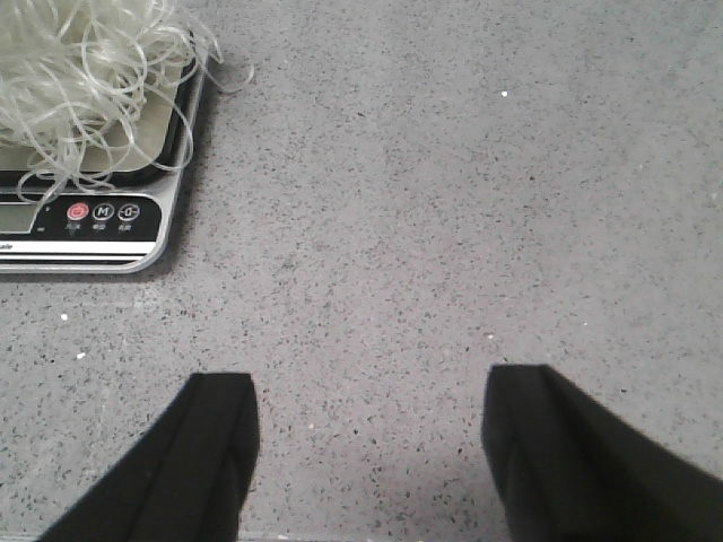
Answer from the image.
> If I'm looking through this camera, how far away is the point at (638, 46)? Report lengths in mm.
437 millimetres
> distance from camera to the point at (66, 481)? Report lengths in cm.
26.8 centimetres
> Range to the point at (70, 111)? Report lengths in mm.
320 millimetres
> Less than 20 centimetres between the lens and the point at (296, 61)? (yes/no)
no
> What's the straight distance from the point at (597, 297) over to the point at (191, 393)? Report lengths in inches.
10.9 inches
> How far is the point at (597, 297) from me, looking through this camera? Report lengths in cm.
32.1 centimetres
